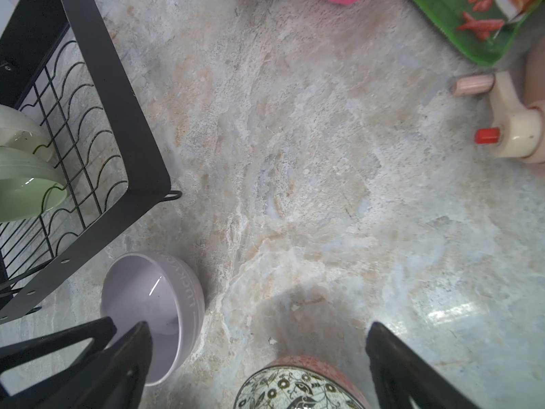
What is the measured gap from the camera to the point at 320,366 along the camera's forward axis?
176 mm

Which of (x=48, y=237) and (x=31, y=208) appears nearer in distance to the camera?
(x=31, y=208)

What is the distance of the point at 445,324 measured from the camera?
0.610 feet

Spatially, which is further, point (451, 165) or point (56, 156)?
point (56, 156)

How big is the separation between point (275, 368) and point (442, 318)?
0.136 meters

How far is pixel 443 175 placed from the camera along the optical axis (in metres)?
0.186

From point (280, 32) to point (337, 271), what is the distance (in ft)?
0.732

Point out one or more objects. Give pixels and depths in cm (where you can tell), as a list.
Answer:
- pale green bowl [3, 190]: 30.0 cm
- black wire dish rack [119, 107]

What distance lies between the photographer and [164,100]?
27.9cm

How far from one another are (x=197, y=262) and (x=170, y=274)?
0.062 metres

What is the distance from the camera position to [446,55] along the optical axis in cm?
18.3

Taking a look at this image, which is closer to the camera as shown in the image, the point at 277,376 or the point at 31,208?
the point at 277,376

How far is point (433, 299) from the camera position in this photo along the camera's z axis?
0.188 metres

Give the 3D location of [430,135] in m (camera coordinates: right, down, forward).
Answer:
(0.125, -0.051, 0.189)

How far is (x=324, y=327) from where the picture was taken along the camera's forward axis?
0.218 metres

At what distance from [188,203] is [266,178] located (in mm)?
104

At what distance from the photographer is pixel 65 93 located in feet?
1.139

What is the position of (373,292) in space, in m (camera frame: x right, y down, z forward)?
(0.087, 0.072, 0.203)
